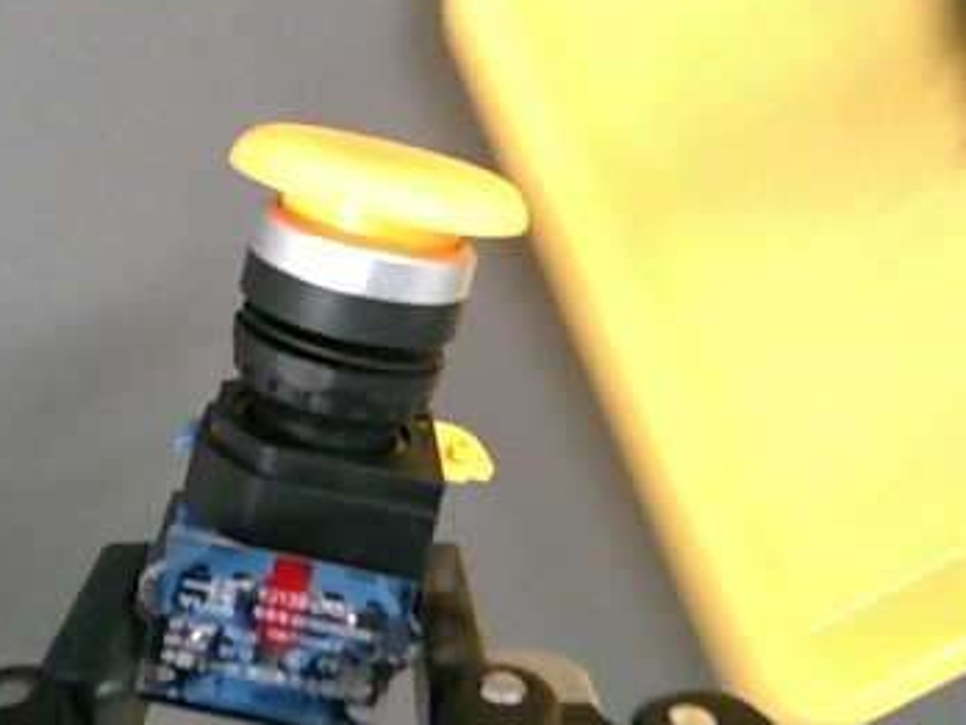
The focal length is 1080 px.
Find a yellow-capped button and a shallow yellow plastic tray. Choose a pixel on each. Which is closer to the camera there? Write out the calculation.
Yellow-capped button: pixel (373, 193), depth ≈ 13.0 cm
Shallow yellow plastic tray: pixel (892, 340), depth ≈ 39.2 cm
Comparison: 13.0 < 39.2
Closer: yellow-capped button
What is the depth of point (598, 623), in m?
0.408
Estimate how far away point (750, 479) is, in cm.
39.8
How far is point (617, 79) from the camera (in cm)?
35.4
